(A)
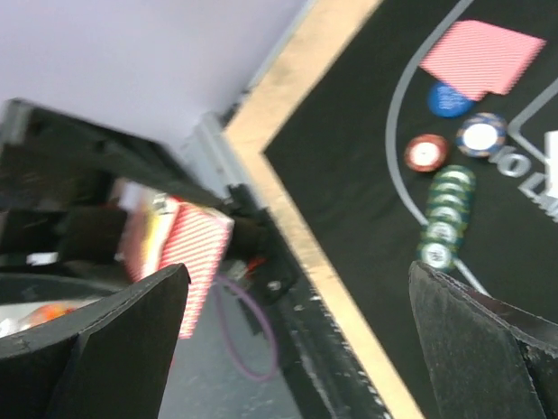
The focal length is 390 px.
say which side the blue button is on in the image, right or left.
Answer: Right.
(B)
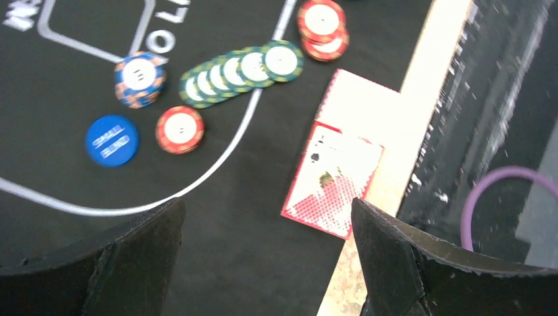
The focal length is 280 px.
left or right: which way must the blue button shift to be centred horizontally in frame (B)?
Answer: Right.
